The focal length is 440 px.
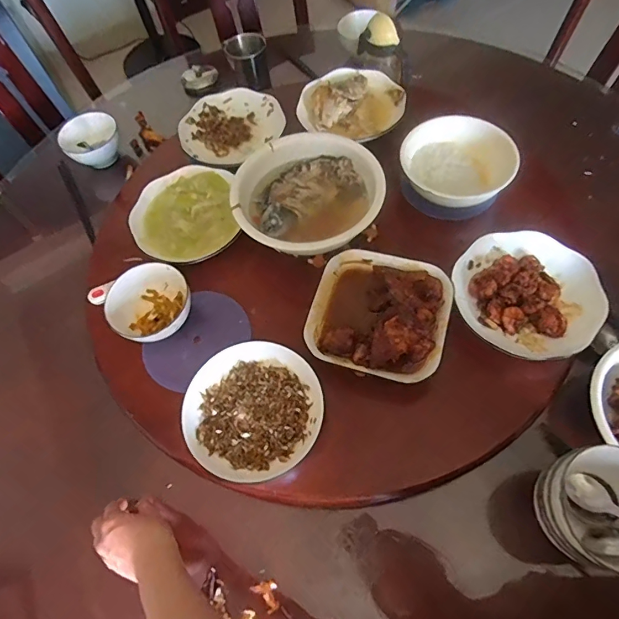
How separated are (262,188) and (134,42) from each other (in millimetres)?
2047

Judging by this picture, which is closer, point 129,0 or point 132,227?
point 132,227

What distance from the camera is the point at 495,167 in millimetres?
684

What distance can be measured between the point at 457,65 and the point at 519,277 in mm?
595

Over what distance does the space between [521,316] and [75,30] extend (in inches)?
96.96

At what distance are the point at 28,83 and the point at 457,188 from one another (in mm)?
1194

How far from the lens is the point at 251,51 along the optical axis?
911mm

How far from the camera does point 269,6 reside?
1248mm

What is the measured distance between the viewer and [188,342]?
0.629m

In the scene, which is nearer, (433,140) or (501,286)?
(501,286)

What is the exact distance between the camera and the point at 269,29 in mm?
1275

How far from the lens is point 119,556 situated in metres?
0.471

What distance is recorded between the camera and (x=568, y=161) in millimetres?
780

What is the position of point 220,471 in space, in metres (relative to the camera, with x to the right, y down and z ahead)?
(-0.105, 0.191, 0.518)

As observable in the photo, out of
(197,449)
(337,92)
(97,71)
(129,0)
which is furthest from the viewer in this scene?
(97,71)

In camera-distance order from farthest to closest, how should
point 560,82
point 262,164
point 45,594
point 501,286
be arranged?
point 45,594 > point 560,82 > point 262,164 > point 501,286

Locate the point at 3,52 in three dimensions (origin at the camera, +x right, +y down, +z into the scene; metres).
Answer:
(-0.783, -0.657, 1.122)

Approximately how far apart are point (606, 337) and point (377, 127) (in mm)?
490

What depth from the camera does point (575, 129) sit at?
823 mm

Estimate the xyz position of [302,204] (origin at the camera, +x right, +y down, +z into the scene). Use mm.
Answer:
(-10, -159, 661)

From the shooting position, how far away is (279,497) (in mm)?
525

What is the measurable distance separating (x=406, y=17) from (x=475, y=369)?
2.296 metres

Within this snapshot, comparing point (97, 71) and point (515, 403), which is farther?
point (97, 71)
